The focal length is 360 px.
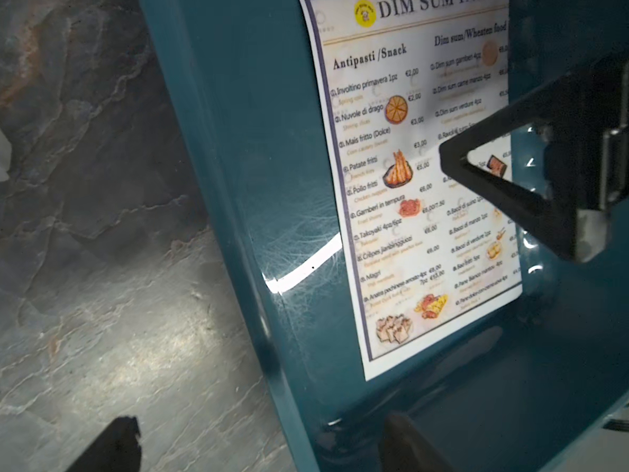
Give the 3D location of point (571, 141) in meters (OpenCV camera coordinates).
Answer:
(0.084, -0.030, 0.138)

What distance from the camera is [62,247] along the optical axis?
141mm

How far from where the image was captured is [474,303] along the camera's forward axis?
0.248 metres

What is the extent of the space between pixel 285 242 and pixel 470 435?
0.466 ft

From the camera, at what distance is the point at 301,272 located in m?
0.188

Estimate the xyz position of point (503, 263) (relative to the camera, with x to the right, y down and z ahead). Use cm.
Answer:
(11.8, 1.7, 25.5)

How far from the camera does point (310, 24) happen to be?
0.564ft

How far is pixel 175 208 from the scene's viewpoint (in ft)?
0.538

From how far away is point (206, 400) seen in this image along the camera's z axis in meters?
0.186

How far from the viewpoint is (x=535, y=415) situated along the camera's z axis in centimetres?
22.0

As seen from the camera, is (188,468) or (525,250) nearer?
(188,468)

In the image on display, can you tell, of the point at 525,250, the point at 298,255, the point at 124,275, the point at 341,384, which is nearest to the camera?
the point at 124,275

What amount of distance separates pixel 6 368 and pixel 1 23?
13.5cm

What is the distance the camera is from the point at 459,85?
219 millimetres

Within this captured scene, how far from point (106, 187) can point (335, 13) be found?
134 millimetres

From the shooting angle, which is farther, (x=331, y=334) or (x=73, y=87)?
(x=331, y=334)

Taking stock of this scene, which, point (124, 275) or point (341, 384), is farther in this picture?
point (341, 384)

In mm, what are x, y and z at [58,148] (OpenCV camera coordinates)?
(-109, -35, 136)

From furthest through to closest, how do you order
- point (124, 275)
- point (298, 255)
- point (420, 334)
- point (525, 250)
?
point (525, 250) > point (420, 334) > point (298, 255) > point (124, 275)

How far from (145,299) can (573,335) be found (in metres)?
0.256

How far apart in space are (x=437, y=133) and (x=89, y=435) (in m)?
0.236

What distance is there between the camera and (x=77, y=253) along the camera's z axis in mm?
145
